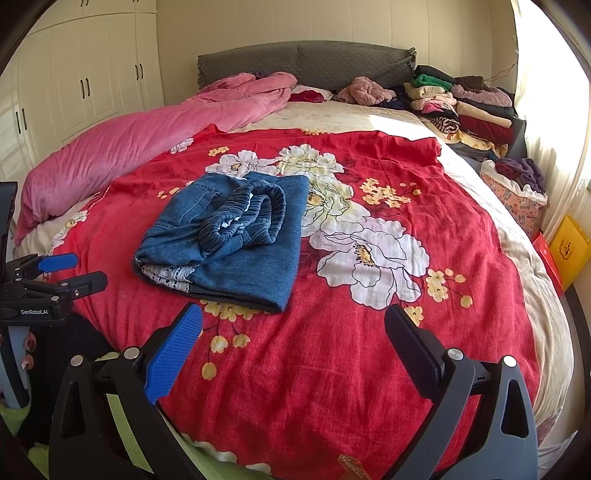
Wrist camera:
Query: distance from camera to the surface at 320,308, in meters?
Result: Approximately 0.204 meters.
Query: Is the surface at 277,344 at a shallower depth than the pink duvet seen at 148,148? Write 1 for yes and 0 for no.
Result: 1
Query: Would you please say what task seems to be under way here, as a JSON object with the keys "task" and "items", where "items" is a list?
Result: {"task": "folding clothes on a bed", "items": ["blue denim garment"]}
Query: Is the surface at 224,185 set back farther from the camera than the surface at 193,420? Write 1 for yes and 0 for no.
Result: 1
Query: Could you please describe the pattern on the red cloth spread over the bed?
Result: It has large white flowers along with smaller yellow blossoms and leaves.
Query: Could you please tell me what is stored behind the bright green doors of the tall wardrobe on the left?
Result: The wardrobe doors are actually white or cream rather than bright green, and they are closed, so its contents can't be seen.
Query: Determine whether the surface at 370,287 or the surface at 356,360 is closer to the camera.
Result: The surface at 356,360 is the nearer one.
